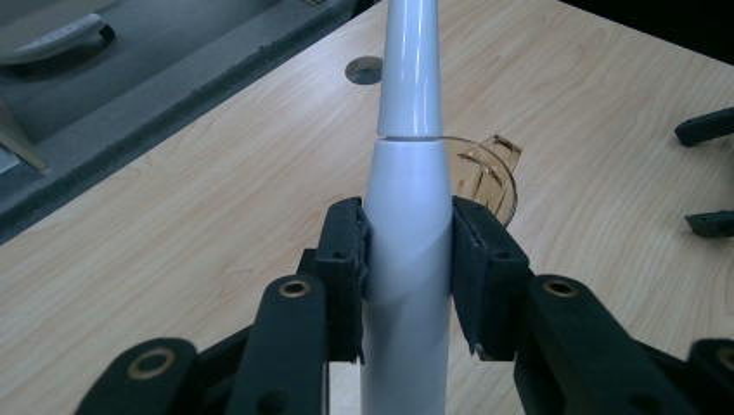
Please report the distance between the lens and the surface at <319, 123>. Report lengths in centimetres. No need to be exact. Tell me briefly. The estimated depth of the surface at <319, 123> from the camera is 39 centimetres.
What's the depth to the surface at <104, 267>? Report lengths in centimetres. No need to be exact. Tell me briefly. The camera sees the surface at <104, 267> at a depth of 32 centimetres.
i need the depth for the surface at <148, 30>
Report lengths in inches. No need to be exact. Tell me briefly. Along the camera's viewing axis, the surface at <148, 30> is 61 inches out.
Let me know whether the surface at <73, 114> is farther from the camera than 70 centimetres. yes
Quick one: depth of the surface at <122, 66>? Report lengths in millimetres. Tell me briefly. Looking through the camera, the surface at <122, 66> is about 1431 millimetres away.
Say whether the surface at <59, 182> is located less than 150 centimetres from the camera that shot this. yes
